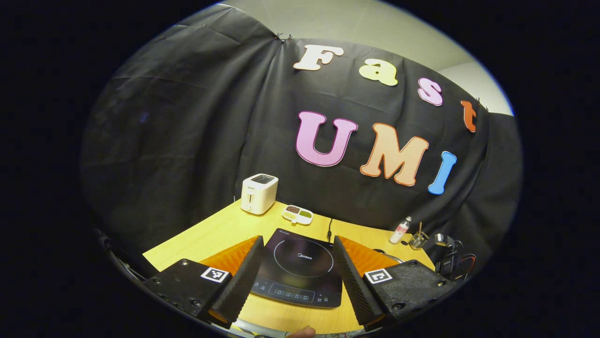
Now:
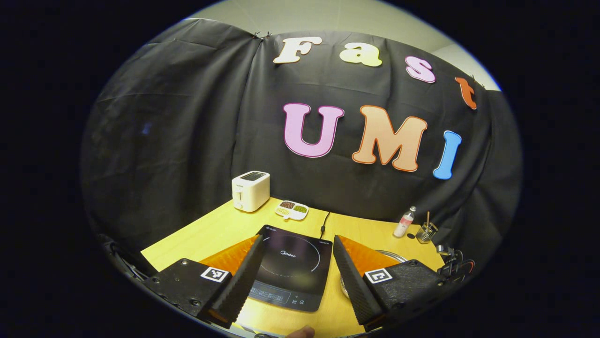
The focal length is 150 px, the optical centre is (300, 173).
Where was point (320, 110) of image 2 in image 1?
[335, 122]
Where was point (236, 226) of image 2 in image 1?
[244, 228]
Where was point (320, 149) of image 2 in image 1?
[330, 159]
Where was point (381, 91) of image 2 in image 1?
[393, 111]
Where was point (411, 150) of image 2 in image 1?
[412, 167]
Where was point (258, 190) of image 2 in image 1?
[268, 193]
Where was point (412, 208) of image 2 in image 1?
[408, 218]
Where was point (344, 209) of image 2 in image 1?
[345, 216]
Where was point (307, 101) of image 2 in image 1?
[324, 111]
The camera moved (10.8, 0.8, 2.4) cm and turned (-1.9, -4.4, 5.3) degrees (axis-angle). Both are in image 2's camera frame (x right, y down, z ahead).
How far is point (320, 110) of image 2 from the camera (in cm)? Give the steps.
Same point in image 1: (335, 122)
Lens distortion: too large to triangulate
Depth by eye ≈ 67.2 cm
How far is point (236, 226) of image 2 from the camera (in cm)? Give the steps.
Same point in image 1: (244, 228)
Lens distortion: too large to triangulate
Depth by eye ≈ 54.0 cm
